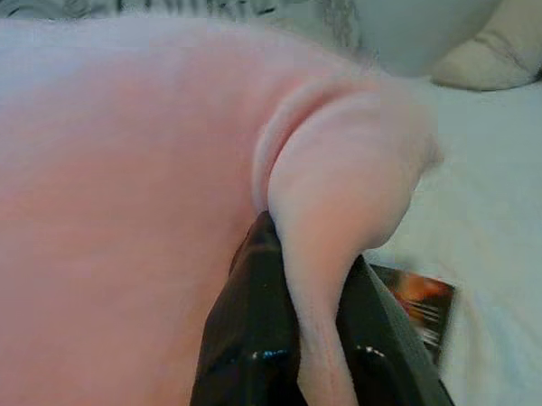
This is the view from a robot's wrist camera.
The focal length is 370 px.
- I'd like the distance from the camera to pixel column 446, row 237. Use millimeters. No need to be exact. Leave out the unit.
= 481
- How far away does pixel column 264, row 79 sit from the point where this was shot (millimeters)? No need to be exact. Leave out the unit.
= 114
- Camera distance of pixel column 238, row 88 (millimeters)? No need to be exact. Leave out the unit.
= 114
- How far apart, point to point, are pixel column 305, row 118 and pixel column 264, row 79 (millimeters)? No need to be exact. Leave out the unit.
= 23
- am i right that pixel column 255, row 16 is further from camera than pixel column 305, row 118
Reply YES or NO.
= YES
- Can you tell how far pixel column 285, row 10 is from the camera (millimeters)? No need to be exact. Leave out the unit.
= 858
